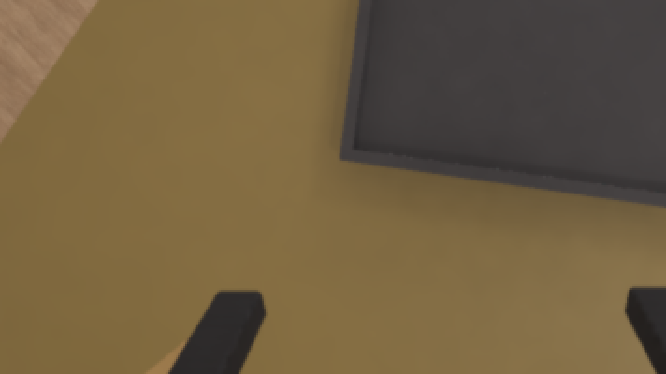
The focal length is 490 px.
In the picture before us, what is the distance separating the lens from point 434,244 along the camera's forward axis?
0.961 feet

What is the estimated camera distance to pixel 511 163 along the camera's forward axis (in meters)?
0.272

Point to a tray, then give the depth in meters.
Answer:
(592,12), 0.252 meters

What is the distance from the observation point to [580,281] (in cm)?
26.6

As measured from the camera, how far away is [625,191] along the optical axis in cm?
24.3

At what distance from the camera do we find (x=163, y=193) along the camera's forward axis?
0.352m

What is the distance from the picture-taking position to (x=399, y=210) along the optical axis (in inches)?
11.77

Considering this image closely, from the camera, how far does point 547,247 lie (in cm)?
27.1

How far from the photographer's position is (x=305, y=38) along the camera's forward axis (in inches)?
12.28
